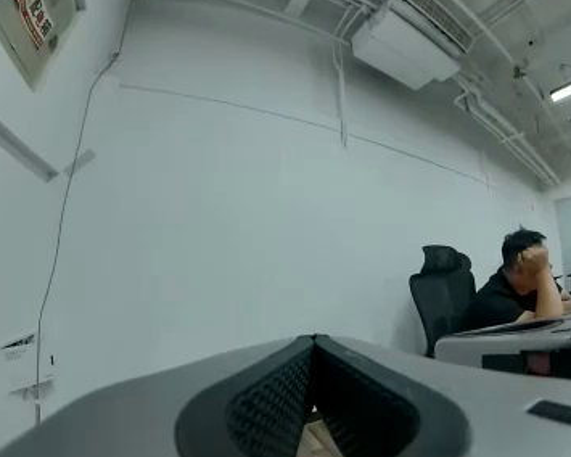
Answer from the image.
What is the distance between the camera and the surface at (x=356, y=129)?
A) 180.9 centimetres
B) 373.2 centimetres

A

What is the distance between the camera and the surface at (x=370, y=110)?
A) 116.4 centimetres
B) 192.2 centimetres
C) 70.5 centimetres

B

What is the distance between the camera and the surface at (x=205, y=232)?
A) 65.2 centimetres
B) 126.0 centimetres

B

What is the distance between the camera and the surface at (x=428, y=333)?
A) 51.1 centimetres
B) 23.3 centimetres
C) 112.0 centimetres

C

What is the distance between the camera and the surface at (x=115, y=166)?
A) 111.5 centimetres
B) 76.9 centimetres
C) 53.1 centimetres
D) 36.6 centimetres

A

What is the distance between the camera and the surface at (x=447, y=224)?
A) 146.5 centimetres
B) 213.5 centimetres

B

